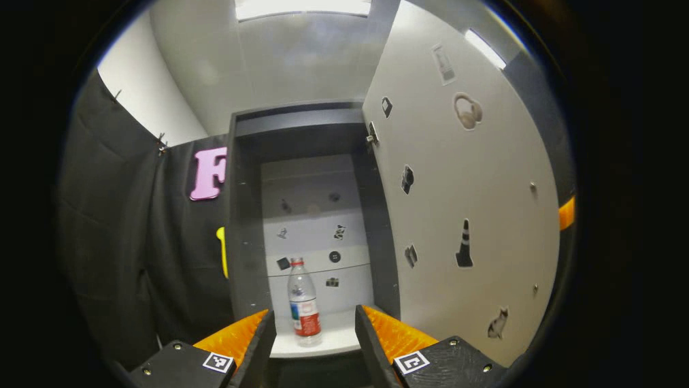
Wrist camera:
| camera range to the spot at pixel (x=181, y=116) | 212.8 centimetres |
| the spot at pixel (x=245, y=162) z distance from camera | 58.0 centimetres |
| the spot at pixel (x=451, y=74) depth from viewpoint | 21.8 centimetres |
